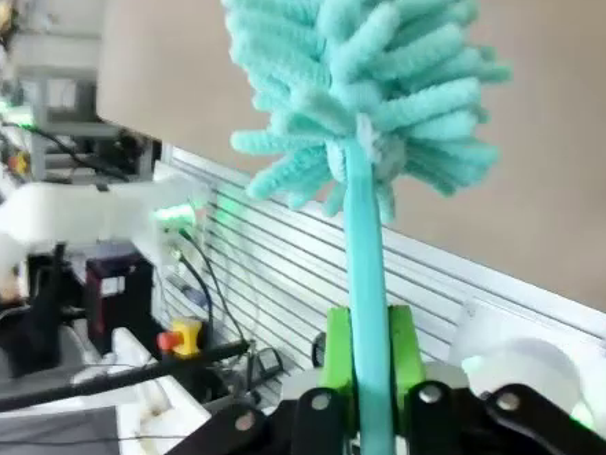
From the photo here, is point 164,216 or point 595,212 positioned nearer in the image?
point 595,212

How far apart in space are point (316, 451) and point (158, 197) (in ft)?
3.02

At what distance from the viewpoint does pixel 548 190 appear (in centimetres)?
38.2

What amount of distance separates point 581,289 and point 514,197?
3.91 inches

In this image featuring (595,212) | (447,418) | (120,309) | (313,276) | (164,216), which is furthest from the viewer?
(120,309)

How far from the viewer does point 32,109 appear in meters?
2.05

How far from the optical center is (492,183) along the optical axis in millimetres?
422

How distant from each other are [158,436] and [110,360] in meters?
0.25

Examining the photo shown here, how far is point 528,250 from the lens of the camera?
403 mm

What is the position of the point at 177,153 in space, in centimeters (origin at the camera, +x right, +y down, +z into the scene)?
(-26.5, -15.5, 102.6)

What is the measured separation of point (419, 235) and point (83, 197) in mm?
639

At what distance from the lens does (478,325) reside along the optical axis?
1.800 feet

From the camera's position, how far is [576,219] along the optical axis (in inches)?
14.43

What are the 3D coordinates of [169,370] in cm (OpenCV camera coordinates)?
(-18.7, 20.2, 66.8)

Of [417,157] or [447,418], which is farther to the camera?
[417,157]

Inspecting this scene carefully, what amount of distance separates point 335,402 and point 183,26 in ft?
2.55

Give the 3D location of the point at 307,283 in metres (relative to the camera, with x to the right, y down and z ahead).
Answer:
(0.006, 0.087, 0.770)

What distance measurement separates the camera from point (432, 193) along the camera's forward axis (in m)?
0.47

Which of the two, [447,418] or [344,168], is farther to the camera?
[344,168]

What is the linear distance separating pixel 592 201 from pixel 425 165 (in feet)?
0.92

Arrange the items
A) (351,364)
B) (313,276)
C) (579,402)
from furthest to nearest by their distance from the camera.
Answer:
(313,276)
(579,402)
(351,364)

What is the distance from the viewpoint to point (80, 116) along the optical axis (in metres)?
2.22

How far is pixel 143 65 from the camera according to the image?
0.87 metres
